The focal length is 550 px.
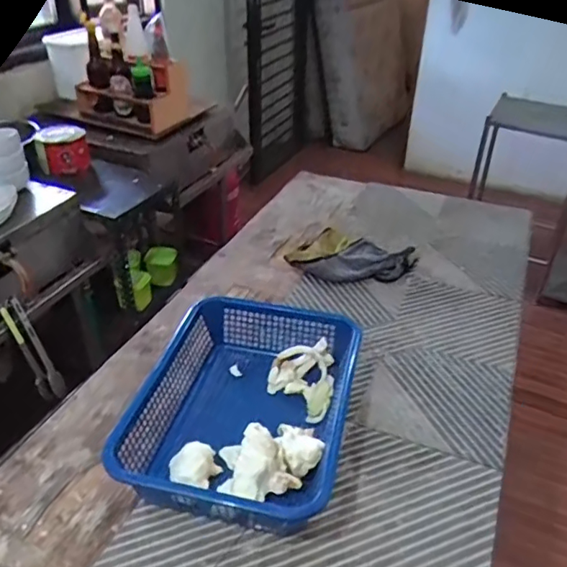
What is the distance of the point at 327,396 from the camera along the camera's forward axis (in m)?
0.78

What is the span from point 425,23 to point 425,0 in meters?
0.14

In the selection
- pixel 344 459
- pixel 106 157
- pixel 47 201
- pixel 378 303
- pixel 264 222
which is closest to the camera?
pixel 344 459

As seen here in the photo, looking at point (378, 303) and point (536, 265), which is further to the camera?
point (536, 265)

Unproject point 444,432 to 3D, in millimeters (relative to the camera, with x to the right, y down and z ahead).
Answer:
(220, 204, 755)

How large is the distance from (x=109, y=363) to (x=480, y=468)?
21.69 inches

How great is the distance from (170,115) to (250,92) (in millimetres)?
986

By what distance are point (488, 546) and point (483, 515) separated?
39mm

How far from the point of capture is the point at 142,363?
0.88m

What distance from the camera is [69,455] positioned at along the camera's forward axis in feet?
2.37

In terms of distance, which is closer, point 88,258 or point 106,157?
point 88,258

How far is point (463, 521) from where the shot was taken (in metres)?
0.66

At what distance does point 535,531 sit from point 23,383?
58.26 inches

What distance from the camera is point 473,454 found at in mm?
730

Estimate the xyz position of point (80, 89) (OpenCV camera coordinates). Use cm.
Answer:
(-63.5, -60.8, 172.8)

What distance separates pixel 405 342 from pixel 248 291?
0.960 feet

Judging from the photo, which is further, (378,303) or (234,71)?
(234,71)

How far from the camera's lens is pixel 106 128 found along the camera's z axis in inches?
68.89

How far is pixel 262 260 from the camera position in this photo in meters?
1.08

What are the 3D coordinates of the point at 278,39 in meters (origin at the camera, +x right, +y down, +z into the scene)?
(-0.026, -1.193, 2.700)

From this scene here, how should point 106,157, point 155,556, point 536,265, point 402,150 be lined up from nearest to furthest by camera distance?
1. point 155,556
2. point 106,157
3. point 536,265
4. point 402,150

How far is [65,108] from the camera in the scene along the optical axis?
6.091ft

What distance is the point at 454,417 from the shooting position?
78.8cm
